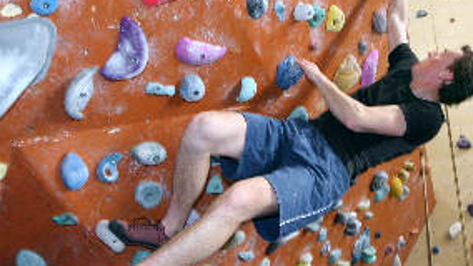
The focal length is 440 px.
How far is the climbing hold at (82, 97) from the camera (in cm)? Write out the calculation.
Edges: (93, 67), (71, 119)
Actual size: about 15.8 cm
Size in the image = sqrt((93 - 71)^2 + (119 - 67)^2) = 56 px
Depth = focal length * actual size / size in the image = 440 * 15.8 / 56 = 124.1 cm
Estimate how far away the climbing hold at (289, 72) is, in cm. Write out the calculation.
Edges: (288, 55), (288, 89)
Actual size: about 13.9 cm
Size in the image = 89 - 55 = 34 px
Depth = focal length * actual size / size in the image = 440 * 13.9 / 34 = 179.9 cm
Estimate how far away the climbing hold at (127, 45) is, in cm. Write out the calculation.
Edges: (134, 19), (108, 80)
Actual size: about 19.8 cm
Size in the image = sqrt((134 - 108)^2 + (80 - 19)^2) = 66 px
Depth = focal length * actual size / size in the image = 440 * 19.8 / 66 = 132.0 cm
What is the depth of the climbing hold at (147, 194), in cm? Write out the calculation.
Edges: (134, 194), (165, 194)
Actual size: about 10.4 cm
Size in the image = 165 - 134 = 31 px
Depth = focal length * actual size / size in the image = 440 * 10.4 / 31 = 147.6 cm
